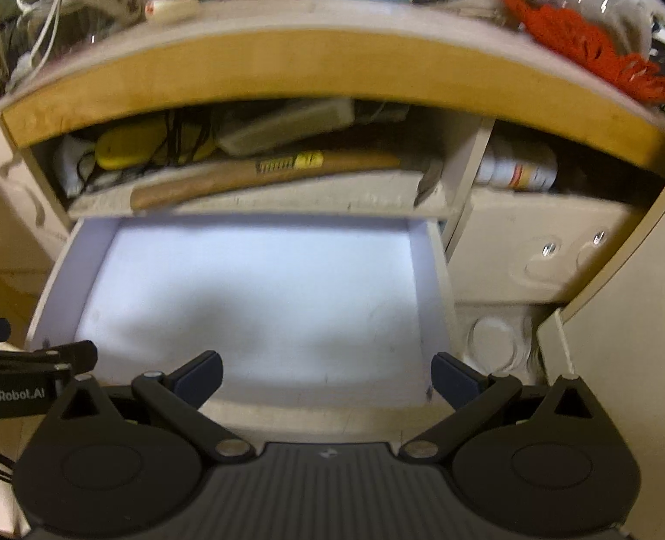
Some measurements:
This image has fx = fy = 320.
How far into the scene is point (x=445, y=316), counting from the camera?
Answer: 24.8 centimeters
Do you think point (x=300, y=5) or point (x=367, y=368) is closer to the camera?
Answer: point (x=300, y=5)
Determine whether point (x=351, y=406) or point (x=371, y=24) is closer to the camera.
Answer: point (x=371, y=24)
